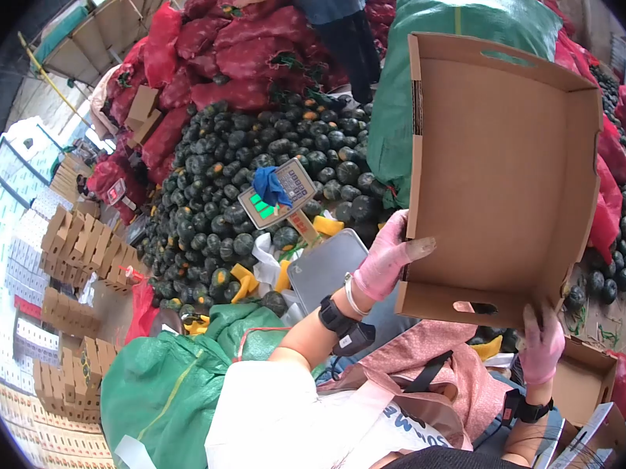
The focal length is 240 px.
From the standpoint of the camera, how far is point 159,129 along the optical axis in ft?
5.05

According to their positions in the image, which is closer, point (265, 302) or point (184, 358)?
point (184, 358)

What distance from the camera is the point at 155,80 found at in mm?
1297

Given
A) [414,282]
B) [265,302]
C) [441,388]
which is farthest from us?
[265,302]

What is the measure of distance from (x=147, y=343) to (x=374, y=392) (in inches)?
30.53

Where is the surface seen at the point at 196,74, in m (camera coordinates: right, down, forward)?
(-0.891, -1.220, 1.360)

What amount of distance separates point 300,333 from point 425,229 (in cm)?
24.3

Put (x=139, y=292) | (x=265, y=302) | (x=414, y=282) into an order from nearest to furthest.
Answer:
(x=414, y=282) < (x=265, y=302) < (x=139, y=292)

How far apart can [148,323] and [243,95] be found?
1426 millimetres

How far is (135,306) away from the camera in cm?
116.8

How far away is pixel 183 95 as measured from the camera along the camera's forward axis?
1.45 metres

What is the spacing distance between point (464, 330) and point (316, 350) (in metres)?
0.31

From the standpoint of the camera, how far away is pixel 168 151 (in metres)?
1.62

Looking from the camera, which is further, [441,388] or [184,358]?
[184,358]

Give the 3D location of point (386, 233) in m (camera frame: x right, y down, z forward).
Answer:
(0.098, -0.001, 0.309)

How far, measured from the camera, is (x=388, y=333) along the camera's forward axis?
1.330 ft

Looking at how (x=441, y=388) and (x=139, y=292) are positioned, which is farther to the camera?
(x=139, y=292)

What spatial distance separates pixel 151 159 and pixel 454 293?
2.00m

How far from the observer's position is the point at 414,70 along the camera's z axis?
17.9cm

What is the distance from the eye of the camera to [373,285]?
29.5 cm

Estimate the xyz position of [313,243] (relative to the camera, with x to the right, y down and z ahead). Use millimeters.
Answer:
(2, 37, 976)

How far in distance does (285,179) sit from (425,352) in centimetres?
61.5

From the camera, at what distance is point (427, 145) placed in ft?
0.88
